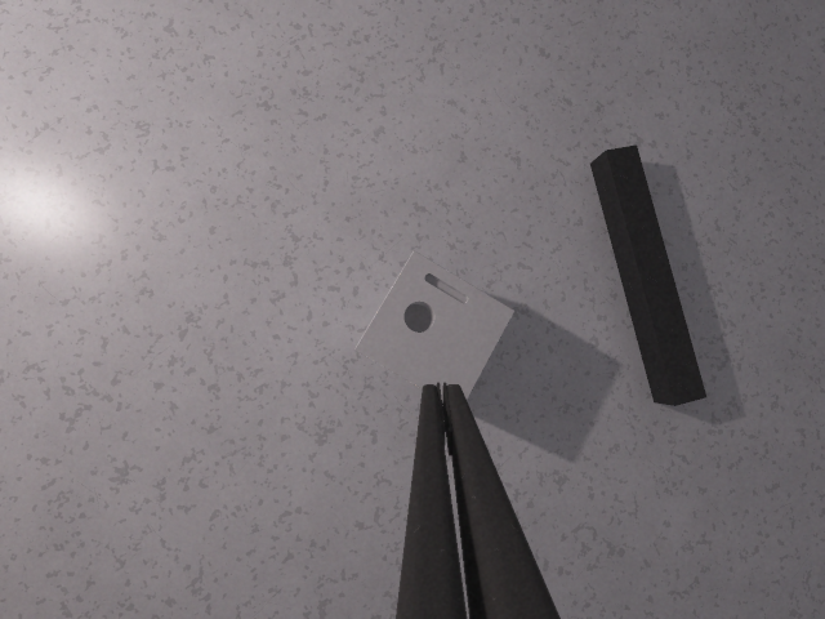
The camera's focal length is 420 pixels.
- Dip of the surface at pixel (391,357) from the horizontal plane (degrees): 0°
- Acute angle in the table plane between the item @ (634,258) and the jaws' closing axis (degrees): 78°
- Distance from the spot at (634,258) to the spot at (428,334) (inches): 7 in
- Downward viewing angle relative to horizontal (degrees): 81°
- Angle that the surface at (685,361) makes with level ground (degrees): 0°
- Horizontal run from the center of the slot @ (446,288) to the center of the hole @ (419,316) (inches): 1 in
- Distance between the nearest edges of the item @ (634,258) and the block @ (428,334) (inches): 4 in
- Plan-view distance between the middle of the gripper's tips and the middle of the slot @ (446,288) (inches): 2 in
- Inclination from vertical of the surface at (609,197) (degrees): 0°
